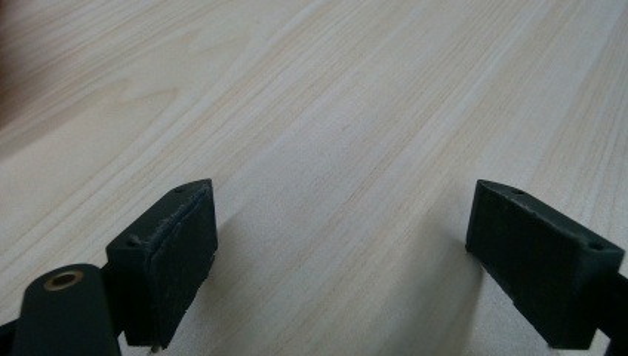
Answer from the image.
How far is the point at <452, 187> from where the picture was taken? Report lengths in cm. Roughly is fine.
11 cm
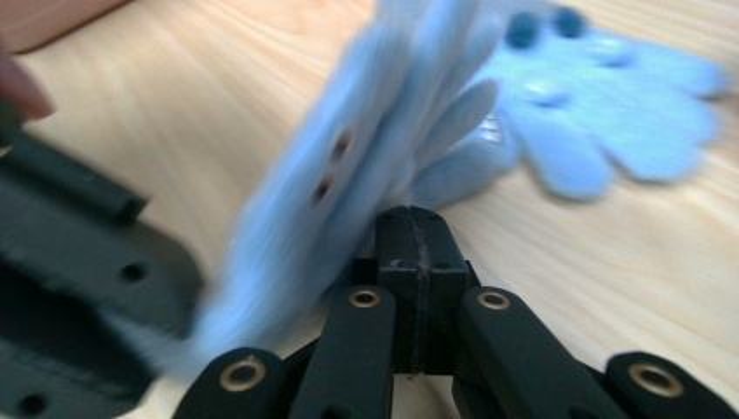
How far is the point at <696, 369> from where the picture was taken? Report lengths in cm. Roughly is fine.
9 cm
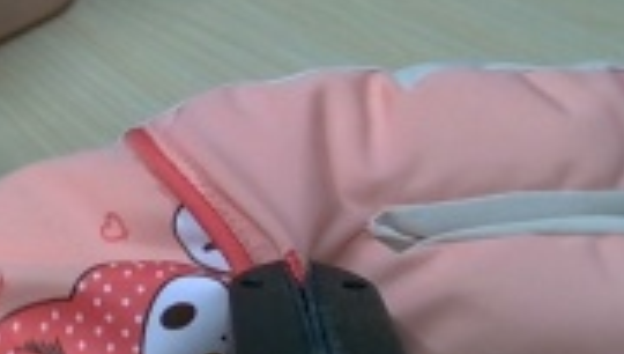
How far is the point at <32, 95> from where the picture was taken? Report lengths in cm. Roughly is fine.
33 cm
